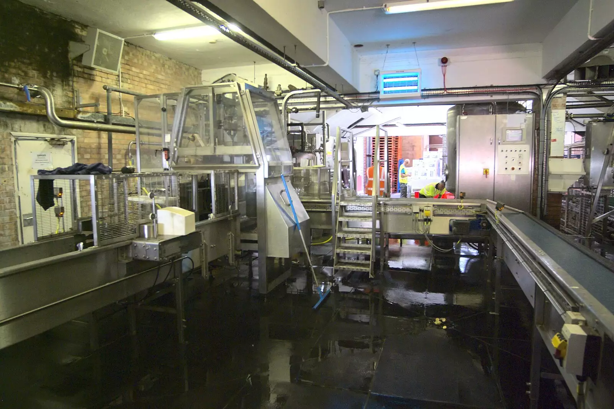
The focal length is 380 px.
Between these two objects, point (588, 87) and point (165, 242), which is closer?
point (165, 242)

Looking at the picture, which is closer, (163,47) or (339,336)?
(339,336)

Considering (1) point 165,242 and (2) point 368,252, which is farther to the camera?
(2) point 368,252

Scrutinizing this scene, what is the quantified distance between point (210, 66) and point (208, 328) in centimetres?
601

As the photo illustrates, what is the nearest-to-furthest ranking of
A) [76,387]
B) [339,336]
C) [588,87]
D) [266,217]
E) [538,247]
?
1. [538,247]
2. [76,387]
3. [339,336]
4. [266,217]
5. [588,87]

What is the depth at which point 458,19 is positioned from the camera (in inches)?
201

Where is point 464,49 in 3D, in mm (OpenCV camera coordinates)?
(2631, -2596, 6426)

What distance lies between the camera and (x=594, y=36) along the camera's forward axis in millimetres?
3926

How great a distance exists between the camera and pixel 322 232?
24.8 feet

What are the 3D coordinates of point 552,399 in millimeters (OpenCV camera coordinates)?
(1576, 1248, 2461)

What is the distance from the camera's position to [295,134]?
8297 mm

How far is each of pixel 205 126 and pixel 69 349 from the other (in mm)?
2682

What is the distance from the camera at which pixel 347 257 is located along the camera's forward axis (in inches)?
253

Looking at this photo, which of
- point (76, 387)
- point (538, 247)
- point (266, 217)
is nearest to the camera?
point (538, 247)

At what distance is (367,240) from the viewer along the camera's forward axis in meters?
5.70

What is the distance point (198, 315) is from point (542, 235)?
318 centimetres

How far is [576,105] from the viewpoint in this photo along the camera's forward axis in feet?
25.0

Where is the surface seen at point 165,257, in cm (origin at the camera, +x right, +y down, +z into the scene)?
(-105, 39, 284)

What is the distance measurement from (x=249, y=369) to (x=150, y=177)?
5.58 feet

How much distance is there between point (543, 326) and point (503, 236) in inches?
47.5

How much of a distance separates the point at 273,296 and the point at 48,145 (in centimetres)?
368

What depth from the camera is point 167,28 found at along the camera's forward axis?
18.8ft

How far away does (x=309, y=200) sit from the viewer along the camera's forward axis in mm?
6062
